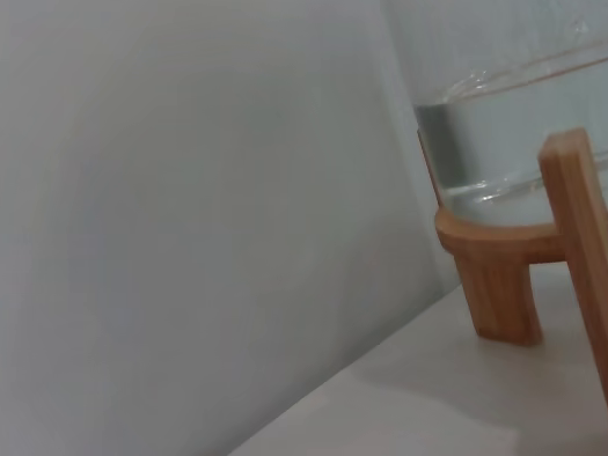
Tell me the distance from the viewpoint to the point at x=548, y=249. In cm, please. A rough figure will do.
29 cm

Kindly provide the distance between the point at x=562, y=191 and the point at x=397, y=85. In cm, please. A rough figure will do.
28 cm

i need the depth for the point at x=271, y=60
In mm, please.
450 mm

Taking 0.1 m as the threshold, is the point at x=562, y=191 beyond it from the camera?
Yep

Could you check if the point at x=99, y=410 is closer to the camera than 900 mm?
Yep

